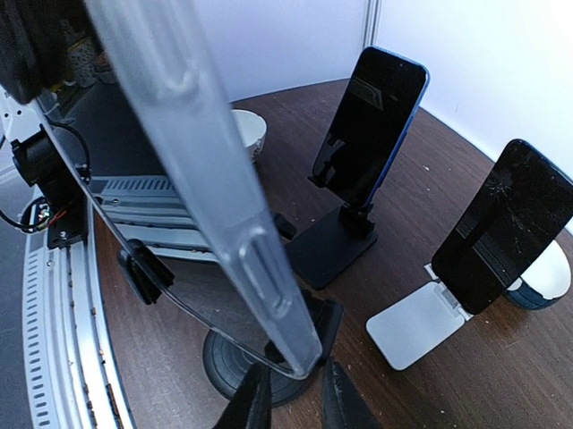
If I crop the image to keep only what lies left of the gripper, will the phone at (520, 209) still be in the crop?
no
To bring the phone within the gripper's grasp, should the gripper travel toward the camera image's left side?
no
